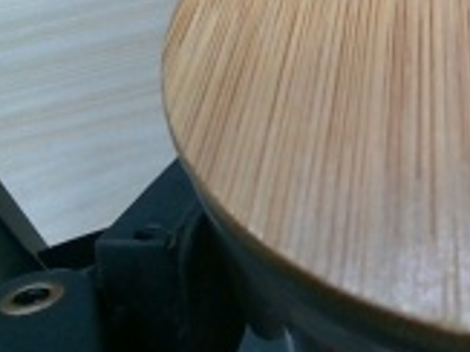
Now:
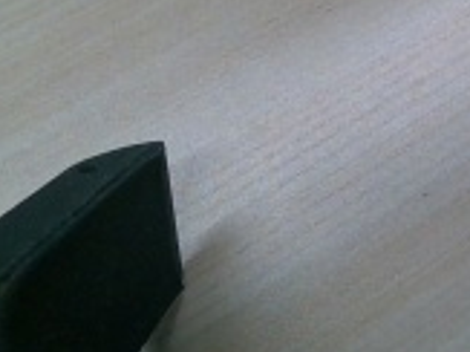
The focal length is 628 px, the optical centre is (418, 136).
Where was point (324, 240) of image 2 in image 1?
out of view
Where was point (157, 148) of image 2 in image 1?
on the gripper
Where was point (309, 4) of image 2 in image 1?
out of view
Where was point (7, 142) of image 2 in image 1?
out of view
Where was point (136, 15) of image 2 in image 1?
out of view
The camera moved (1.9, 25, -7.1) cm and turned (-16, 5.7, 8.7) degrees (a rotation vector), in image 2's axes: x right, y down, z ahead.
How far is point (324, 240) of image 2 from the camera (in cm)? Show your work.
Match in image 1: out of view, so can't triangulate
Estimated depth ≈ 10.1 cm
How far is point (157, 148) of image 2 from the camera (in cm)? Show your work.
Match in image 1: it moves with the camera, so can't triangulate
Estimated depth ≈ 8.0 cm
